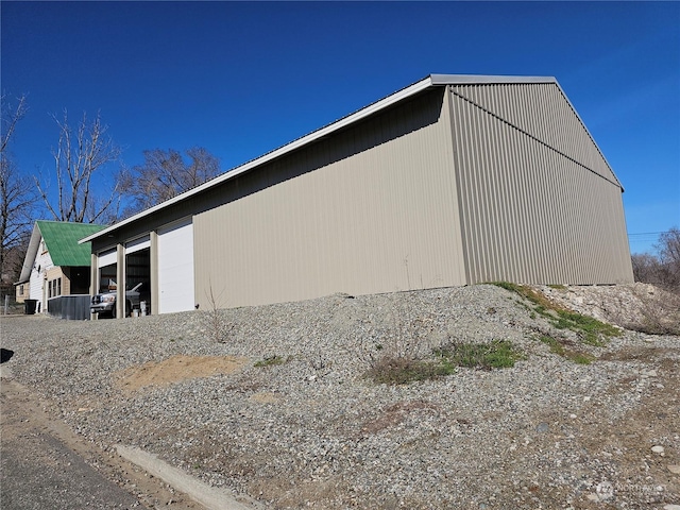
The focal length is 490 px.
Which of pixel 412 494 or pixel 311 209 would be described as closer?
pixel 412 494

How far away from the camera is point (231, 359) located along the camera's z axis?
9.08m

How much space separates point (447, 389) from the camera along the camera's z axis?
582cm

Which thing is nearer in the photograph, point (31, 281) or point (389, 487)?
point (389, 487)

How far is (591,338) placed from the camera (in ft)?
28.0

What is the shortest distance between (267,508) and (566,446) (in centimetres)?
245

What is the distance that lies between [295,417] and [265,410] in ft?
1.85

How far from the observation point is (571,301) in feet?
38.4

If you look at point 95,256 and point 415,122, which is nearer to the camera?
point 415,122

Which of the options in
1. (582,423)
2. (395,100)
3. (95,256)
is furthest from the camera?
(95,256)

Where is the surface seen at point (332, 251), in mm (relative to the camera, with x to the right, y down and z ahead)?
(-216, -101, 13234)

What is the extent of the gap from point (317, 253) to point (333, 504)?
10.1 metres

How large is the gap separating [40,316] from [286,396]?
30.1 meters

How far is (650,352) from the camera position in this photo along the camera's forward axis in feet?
23.1

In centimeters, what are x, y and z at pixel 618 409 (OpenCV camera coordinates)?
(262, 145, 460)

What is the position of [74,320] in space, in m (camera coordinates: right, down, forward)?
(-13.43, 3.31, 24.77)

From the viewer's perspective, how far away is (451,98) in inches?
441

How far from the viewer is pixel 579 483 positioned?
347 centimetres

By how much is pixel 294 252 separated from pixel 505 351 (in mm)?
8269

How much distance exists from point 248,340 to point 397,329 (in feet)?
11.4

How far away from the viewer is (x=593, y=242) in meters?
17.1

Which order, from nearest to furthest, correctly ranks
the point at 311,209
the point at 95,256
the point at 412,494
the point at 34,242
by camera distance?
the point at 412,494
the point at 311,209
the point at 95,256
the point at 34,242

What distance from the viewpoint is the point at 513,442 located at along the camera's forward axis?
4.19 m
